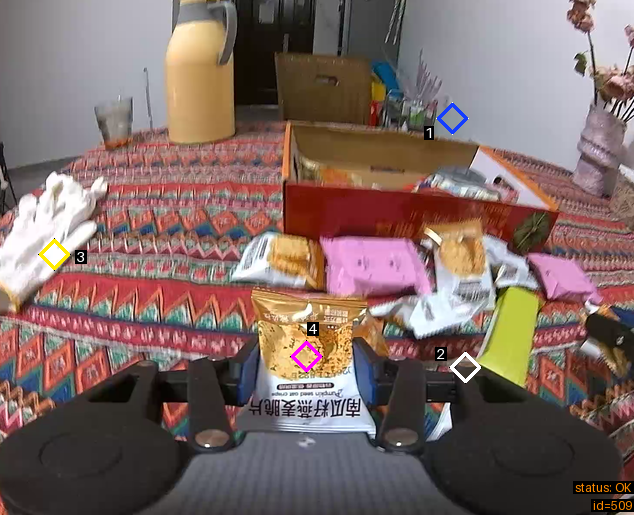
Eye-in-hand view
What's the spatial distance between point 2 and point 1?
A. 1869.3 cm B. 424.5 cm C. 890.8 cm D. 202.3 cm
D.

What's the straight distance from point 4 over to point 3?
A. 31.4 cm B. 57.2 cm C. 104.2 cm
A.

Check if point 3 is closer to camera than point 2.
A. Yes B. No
B.

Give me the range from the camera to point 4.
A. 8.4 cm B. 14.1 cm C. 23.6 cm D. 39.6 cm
B.

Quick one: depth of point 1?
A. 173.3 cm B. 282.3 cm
A.

